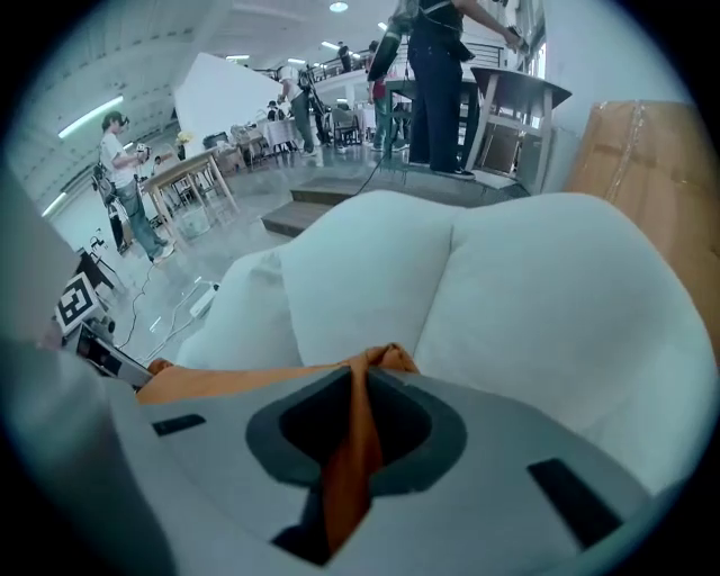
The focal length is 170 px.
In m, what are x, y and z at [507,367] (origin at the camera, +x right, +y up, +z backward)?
(0.119, -0.066, -0.103)

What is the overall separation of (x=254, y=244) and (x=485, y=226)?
127.4 cm

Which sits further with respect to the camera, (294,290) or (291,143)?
(291,143)

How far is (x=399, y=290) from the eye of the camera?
17.5cm

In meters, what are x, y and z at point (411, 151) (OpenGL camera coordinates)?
(0.449, 1.157, -1.203)

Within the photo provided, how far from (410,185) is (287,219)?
2.868ft

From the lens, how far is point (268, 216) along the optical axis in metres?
1.130

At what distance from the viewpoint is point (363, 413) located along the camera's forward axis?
0.297 feet

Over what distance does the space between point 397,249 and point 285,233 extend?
1.084 m

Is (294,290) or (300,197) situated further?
(300,197)

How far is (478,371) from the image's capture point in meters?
0.120

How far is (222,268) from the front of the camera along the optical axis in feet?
3.004

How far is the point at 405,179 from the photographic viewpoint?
3.475ft

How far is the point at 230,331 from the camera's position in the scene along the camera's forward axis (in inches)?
9.23

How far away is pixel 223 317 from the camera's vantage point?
24.3 cm

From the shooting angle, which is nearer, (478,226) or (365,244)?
(478,226)

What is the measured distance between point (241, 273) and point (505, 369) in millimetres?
357
